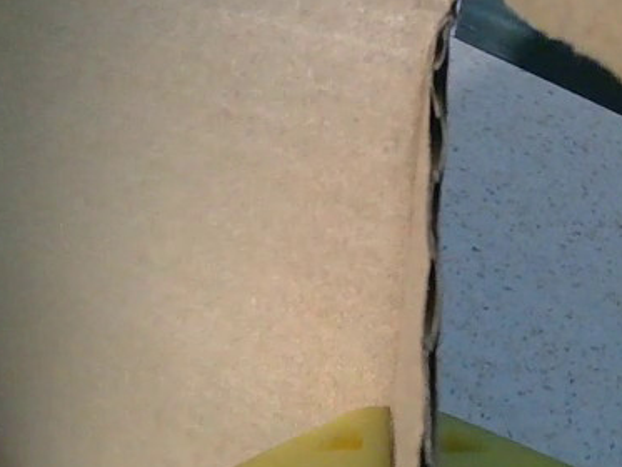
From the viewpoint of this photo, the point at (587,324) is 322 millimetres away.
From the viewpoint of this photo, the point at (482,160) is 398 millimetres away.
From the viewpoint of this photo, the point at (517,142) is 409 millimetres away.
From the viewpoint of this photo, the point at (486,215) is 370 millimetres away.
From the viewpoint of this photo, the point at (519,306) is 331 millimetres away.
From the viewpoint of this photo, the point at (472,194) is 381 millimetres away.
